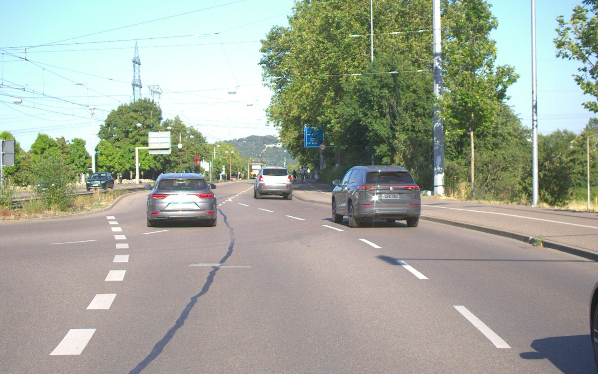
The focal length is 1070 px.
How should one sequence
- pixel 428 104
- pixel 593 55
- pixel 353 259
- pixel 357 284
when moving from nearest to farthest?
pixel 357 284 < pixel 353 259 < pixel 593 55 < pixel 428 104

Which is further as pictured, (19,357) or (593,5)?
(593,5)

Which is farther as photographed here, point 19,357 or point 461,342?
point 461,342

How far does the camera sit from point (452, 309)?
1193cm

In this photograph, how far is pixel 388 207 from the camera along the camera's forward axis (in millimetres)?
26876

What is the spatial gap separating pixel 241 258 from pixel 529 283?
592cm

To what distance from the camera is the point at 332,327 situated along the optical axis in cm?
1064

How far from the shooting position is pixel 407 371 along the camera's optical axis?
27.1 feet

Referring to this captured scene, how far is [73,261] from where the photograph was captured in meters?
17.9

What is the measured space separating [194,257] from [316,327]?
27.5 ft

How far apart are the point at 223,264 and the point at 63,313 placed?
597 centimetres

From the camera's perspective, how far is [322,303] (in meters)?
12.5

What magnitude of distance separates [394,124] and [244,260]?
1646 inches

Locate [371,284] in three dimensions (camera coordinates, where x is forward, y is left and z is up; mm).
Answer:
(14444, -1012, -1365)

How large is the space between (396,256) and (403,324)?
26.5 feet

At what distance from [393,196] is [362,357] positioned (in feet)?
59.0

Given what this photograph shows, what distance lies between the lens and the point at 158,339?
385 inches

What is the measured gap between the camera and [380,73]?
58.9 meters

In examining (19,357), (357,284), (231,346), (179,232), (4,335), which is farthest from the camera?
(179,232)

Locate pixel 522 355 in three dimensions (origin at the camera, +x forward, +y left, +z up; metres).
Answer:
(8.93, -1.89, -1.43)

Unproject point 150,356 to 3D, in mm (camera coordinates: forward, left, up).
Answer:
(8855, 1219, -1429)

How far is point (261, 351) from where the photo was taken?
907cm

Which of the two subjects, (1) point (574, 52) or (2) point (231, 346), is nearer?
(2) point (231, 346)
